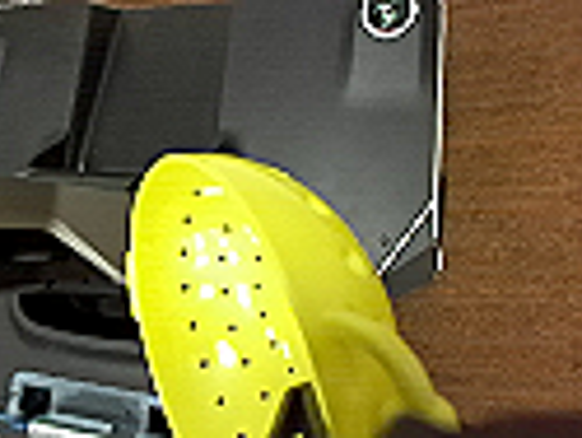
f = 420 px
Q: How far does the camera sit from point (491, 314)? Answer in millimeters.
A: 652 mm
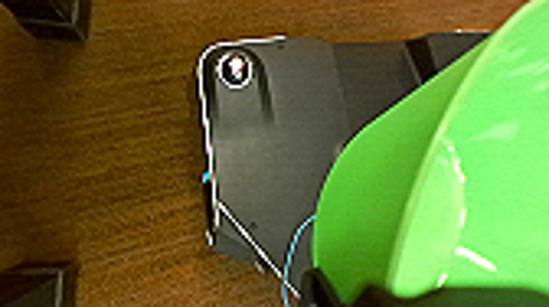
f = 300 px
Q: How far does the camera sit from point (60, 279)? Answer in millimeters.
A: 599 mm
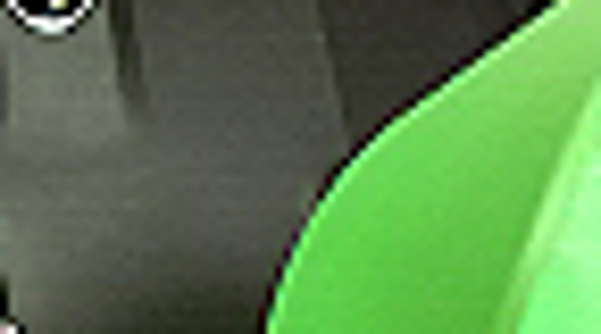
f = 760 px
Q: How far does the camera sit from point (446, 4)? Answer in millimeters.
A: 591 mm
